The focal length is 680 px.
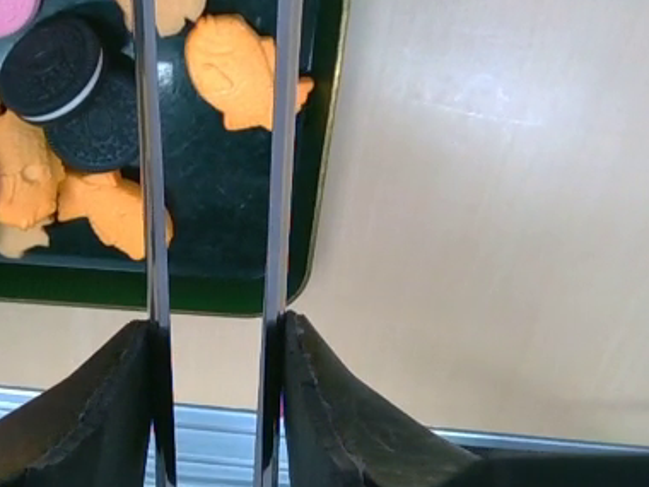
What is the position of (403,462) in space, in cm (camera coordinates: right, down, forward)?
(0.8, 2.3, 7.3)

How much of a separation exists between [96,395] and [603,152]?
0.965 ft

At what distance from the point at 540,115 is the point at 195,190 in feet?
0.530

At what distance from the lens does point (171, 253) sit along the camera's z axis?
1.095ft

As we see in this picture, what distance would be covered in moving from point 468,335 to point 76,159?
0.230 m

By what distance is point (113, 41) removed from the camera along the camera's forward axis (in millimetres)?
274

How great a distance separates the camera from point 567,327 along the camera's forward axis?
1.269 ft

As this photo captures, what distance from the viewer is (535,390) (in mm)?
411

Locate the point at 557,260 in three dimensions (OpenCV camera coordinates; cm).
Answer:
(11.8, 0.9, 36.2)

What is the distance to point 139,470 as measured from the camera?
0.100m

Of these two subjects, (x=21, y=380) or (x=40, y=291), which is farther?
(x=21, y=380)

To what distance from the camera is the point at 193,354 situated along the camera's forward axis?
375 mm

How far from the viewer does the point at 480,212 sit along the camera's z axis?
0.343 metres

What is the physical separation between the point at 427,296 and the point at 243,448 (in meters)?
0.153

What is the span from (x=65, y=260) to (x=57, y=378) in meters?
0.086

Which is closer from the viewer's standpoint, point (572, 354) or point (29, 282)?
point (29, 282)

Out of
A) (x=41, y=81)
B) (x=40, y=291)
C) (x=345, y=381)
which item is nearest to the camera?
(x=345, y=381)

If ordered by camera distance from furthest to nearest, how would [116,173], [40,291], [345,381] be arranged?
[40,291] → [116,173] → [345,381]

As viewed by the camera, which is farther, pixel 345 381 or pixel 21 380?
pixel 21 380

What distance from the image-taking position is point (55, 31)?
25.7cm

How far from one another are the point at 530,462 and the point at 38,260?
33.3cm

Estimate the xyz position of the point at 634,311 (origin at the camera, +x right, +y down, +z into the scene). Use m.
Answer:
(0.166, 0.037, 0.385)

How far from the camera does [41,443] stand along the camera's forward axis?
0.254ft
